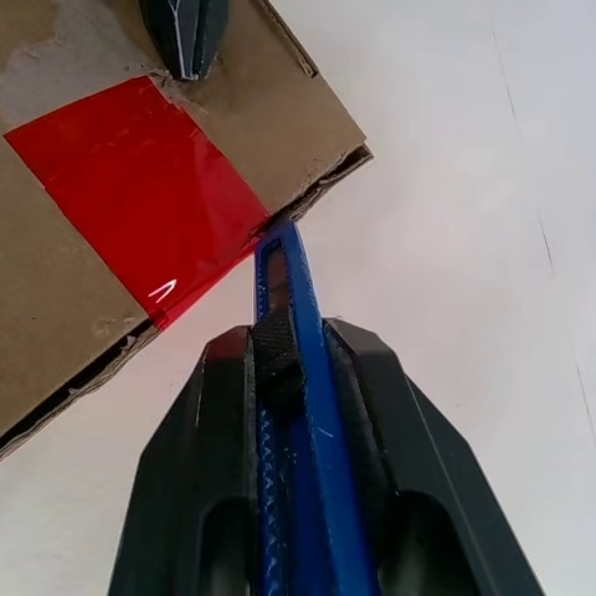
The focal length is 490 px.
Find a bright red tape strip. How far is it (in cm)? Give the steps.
Position in the image: (164, 207)
Edges: (74, 102), (220, 276)
Span in pixels = √((220 − 74)² + (276 − 102)²) = 227 px
Real span ≈ 5.6 cm
Distance from the camera = focal length × real span / span in pixels = 490 × 5.6 / 227 = 12.1 cm
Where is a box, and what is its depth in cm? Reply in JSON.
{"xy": [65, 193], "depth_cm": 11.1}
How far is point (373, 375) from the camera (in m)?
0.071
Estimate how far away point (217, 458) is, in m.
0.062
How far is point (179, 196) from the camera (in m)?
0.123
